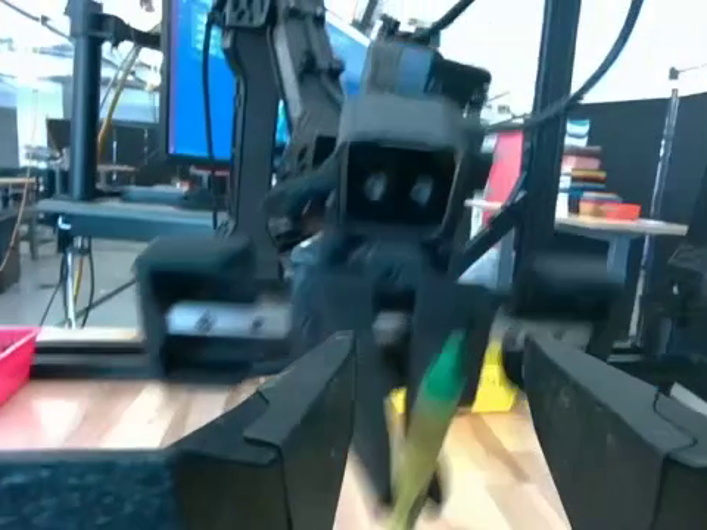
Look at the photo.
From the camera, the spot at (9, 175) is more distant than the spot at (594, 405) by 428.9 centimetres.
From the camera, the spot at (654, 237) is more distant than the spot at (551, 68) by 175.2 centimetres.
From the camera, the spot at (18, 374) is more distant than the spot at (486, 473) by 11.0 centimetres.
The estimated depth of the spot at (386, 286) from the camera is 18.5 centimetres.
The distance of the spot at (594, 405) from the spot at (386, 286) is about 11.7 centimetres.
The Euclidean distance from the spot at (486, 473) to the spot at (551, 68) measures 44.9 centimetres.
